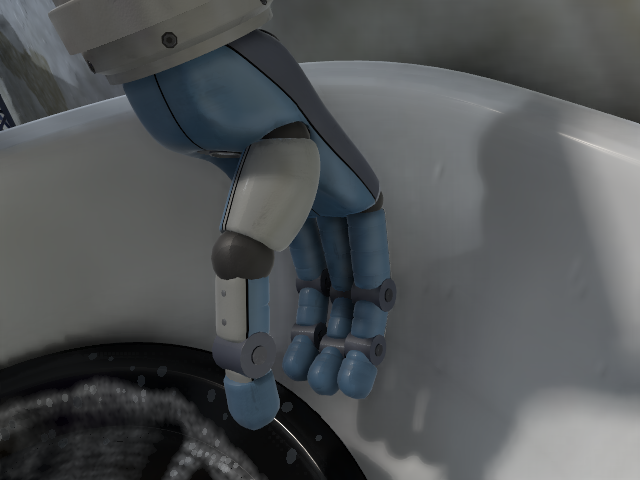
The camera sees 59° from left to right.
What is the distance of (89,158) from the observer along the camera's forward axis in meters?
0.250

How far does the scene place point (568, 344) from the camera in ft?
0.707

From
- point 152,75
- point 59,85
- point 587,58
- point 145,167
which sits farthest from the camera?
point 59,85

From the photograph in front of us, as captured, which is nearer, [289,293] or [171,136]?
[171,136]

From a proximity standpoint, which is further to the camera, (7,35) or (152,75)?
(7,35)

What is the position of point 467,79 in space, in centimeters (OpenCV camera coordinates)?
(6.4, -7.0, 24.4)

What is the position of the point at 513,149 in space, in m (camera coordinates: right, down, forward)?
(0.076, -0.036, 0.221)

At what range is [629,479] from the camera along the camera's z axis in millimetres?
188

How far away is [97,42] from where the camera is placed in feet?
0.472

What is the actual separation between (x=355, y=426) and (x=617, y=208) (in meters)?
0.145

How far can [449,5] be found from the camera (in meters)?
0.264

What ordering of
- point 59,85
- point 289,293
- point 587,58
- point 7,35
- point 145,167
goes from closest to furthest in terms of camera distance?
point 587,58, point 145,167, point 289,293, point 59,85, point 7,35

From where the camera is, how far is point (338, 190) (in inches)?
7.48

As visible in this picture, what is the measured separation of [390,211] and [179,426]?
0.133m

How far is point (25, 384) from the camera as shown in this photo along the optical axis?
0.240 metres

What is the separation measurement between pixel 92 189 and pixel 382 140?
0.438 ft

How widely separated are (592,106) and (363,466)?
0.185 meters

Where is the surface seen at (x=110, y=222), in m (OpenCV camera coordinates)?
(-0.097, -0.008, 0.261)

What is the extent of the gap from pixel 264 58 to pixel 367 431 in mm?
173

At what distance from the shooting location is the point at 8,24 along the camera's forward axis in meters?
0.788

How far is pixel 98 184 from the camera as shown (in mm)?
254

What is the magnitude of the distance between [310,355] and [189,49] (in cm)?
13.0

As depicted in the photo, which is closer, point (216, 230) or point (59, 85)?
point (216, 230)
